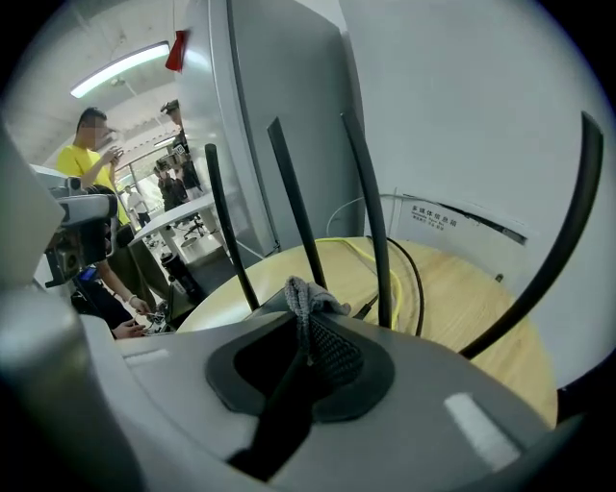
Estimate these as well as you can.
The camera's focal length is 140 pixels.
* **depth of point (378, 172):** 33.1 cm
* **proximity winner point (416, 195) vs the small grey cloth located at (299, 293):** the small grey cloth located at (299, 293)
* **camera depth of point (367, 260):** 25.1 cm
